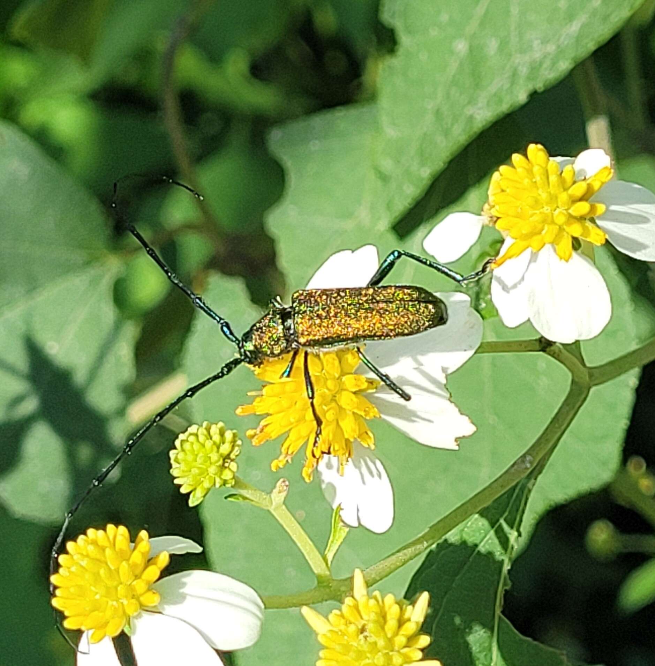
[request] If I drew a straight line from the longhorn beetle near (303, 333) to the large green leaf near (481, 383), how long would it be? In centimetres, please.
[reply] 1.9
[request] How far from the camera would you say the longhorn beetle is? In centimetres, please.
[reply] 13.6
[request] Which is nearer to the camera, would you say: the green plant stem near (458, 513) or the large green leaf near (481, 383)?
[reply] green plant stem
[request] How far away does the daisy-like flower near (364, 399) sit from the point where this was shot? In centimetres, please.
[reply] 13.0
